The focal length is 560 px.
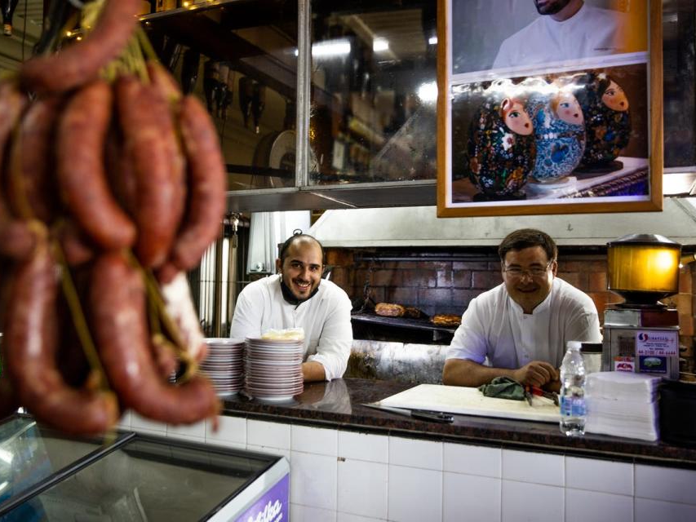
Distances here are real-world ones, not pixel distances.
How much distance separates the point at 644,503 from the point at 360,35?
250 cm

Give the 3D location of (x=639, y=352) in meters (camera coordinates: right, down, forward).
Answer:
(1.20, 0.38, 2.32)

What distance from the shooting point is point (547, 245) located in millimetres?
3520

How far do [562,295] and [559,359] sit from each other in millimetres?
419

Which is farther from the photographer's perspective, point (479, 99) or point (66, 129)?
point (479, 99)

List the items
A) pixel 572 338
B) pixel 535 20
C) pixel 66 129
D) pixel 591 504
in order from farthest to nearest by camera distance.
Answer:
pixel 572 338 → pixel 535 20 → pixel 591 504 → pixel 66 129

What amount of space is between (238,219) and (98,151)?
20.9 ft

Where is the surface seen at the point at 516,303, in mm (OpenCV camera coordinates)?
(1137, 289, 3777)

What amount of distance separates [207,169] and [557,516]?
2003 mm

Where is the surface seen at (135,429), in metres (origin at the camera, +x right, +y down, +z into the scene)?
(-1.07, 0.84, 2.77)

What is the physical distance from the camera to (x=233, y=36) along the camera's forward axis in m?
3.25

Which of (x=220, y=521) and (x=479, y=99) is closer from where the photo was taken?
(x=220, y=521)

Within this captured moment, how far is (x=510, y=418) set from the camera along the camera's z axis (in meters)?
2.35

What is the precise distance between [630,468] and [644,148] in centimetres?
122

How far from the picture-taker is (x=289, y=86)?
305 centimetres

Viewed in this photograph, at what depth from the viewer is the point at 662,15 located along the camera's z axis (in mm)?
2341

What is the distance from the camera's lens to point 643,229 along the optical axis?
5.14 m

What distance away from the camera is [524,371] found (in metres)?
3.09

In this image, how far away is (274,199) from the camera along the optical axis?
10.5 feet

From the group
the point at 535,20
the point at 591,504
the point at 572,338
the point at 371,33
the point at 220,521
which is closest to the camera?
the point at 220,521

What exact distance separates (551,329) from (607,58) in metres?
1.91

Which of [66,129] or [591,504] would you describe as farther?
[591,504]

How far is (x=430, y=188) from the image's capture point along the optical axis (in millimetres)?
2761
